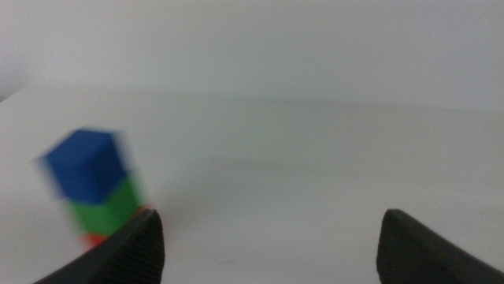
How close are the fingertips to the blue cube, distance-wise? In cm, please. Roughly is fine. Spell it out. Twenty-five centimetres.
